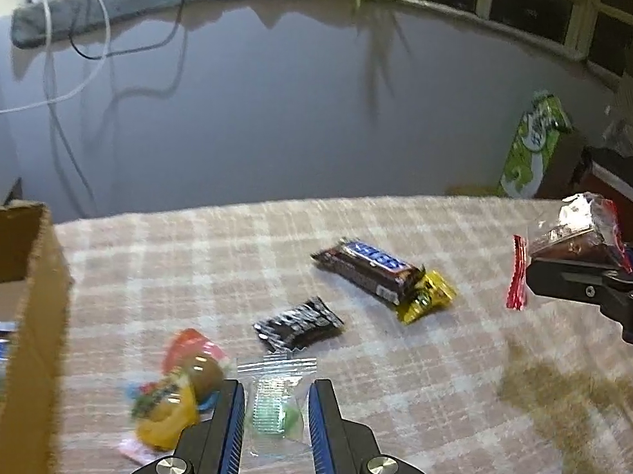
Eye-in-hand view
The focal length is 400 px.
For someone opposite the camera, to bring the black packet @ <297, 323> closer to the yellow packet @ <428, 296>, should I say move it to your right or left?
Left.
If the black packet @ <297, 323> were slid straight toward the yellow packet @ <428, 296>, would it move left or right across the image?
Right.
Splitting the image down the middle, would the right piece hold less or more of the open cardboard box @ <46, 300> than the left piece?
Less.
